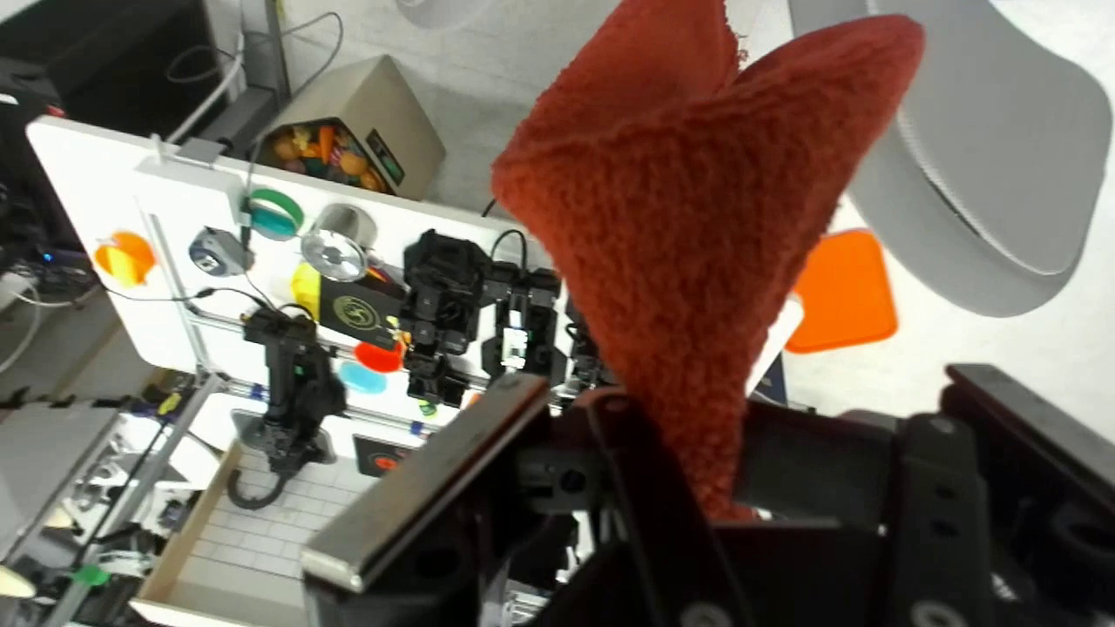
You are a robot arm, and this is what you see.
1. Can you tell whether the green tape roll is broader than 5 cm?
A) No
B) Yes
B
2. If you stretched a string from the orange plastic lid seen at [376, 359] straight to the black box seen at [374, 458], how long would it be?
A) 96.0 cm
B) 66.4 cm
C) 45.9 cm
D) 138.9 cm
C
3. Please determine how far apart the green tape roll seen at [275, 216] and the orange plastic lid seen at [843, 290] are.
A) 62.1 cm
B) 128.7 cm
B
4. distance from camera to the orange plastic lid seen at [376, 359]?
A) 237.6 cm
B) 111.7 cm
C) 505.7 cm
B
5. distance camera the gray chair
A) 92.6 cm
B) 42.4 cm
B
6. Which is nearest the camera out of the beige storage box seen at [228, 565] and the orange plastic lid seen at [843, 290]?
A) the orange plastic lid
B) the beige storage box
B
